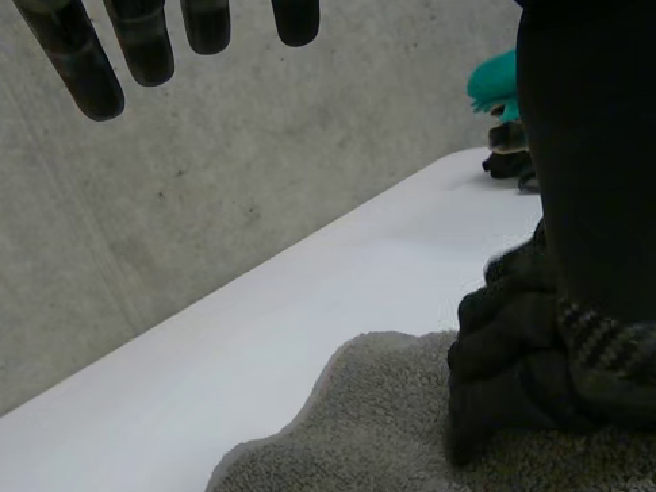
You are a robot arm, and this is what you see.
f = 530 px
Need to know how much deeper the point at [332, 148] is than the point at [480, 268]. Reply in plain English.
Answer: My estimate is 14.3 inches.
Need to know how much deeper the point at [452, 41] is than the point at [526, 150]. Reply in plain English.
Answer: My estimate is 14.1 inches.
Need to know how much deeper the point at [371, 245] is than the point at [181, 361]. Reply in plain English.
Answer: My estimate is 4.9 inches.
